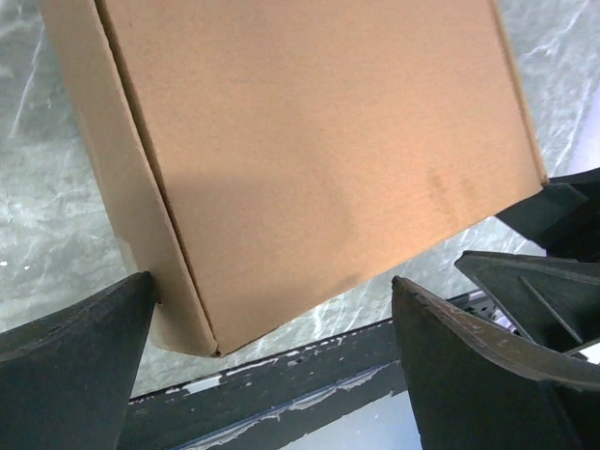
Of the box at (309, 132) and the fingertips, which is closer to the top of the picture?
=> The box at (309, 132) is closer to the top edge than the fingertips.
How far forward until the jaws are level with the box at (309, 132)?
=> Something like 5 centimetres.
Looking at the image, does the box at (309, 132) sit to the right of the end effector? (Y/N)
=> Y
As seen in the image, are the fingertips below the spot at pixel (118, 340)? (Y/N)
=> N.
